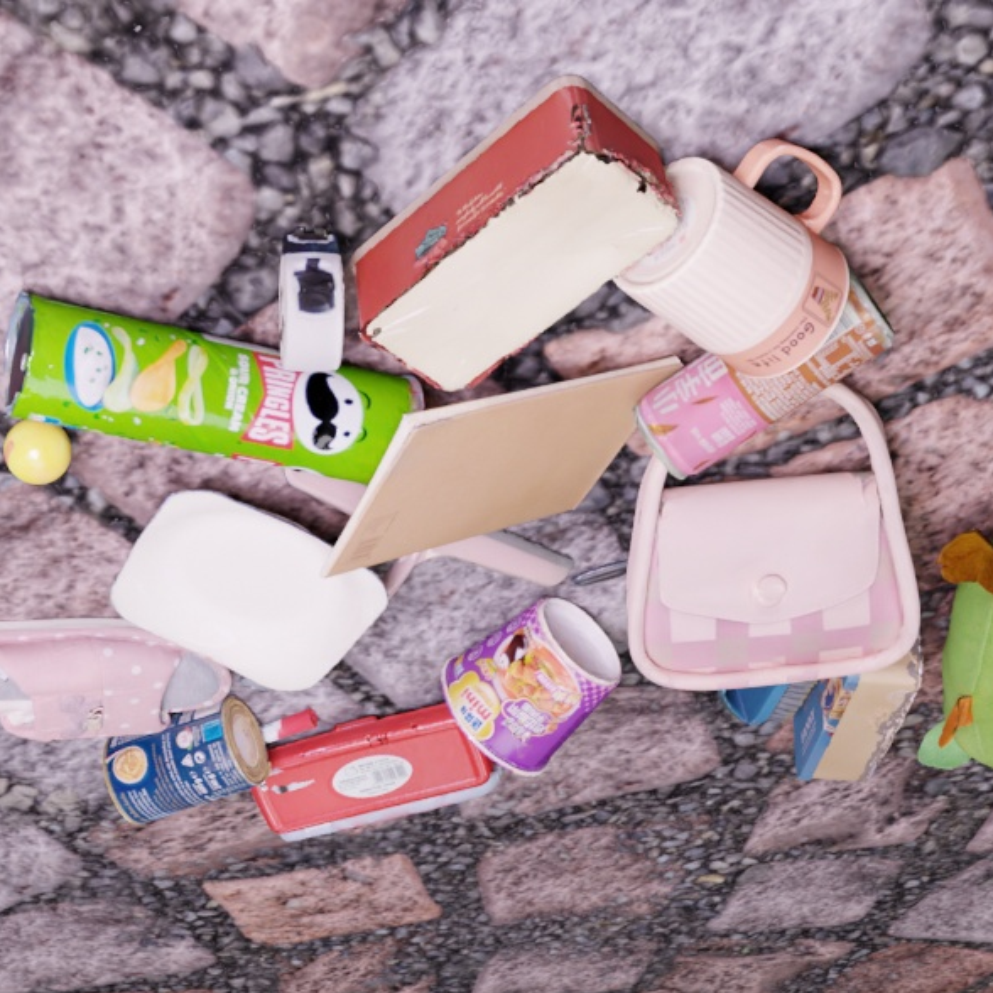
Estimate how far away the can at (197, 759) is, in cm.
122.1
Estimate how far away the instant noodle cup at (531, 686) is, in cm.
114.9
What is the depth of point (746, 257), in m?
0.79
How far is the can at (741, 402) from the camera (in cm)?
91.4
